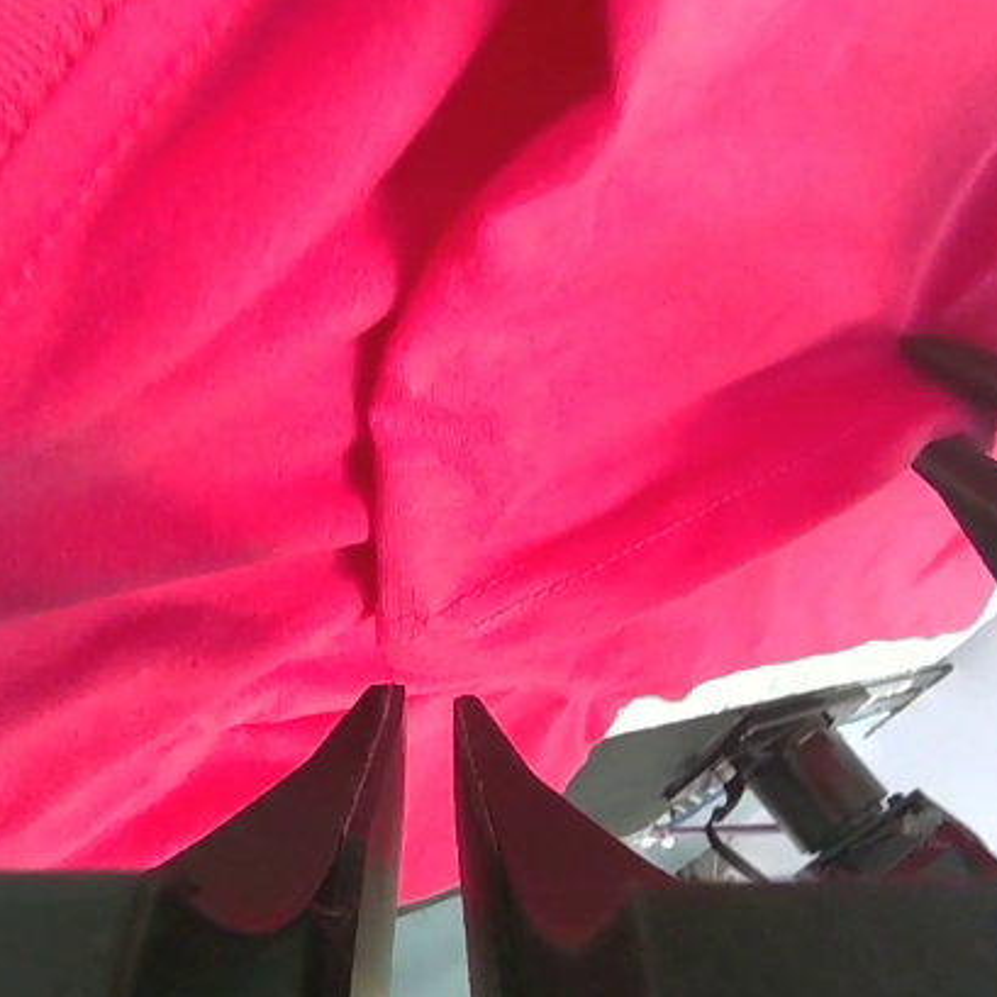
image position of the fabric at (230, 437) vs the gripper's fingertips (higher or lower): higher
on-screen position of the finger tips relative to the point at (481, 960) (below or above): above
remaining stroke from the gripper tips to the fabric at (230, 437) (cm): 1.6
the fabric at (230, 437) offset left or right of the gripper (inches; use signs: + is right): -1.0
